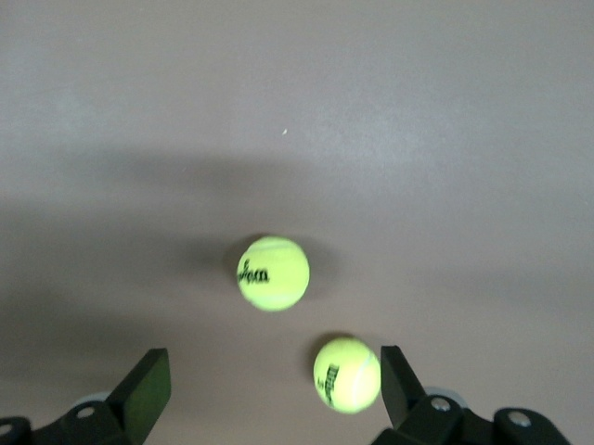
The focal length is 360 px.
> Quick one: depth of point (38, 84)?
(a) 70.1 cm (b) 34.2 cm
(b) 34.2 cm
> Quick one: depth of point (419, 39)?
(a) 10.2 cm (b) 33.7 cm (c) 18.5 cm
(b) 33.7 cm
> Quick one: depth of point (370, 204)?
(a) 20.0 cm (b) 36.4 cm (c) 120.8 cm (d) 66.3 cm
(b) 36.4 cm
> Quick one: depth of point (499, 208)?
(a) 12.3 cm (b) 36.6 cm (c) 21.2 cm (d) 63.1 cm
(b) 36.6 cm
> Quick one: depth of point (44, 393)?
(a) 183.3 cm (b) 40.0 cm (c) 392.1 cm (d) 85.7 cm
(b) 40.0 cm
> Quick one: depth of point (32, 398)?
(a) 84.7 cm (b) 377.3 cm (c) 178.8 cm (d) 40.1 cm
(d) 40.1 cm
